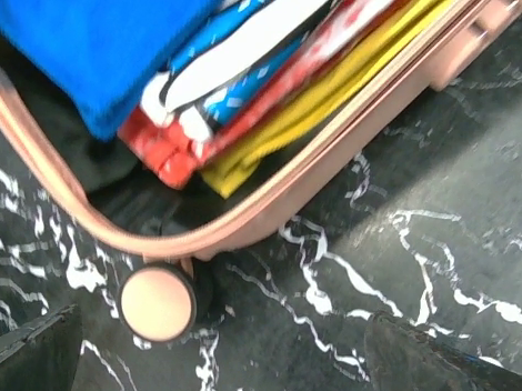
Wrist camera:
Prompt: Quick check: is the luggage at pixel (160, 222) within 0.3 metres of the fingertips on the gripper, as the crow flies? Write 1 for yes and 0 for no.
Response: 1

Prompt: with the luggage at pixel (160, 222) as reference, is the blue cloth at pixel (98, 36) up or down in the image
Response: up

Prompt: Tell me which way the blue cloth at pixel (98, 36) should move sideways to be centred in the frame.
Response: right

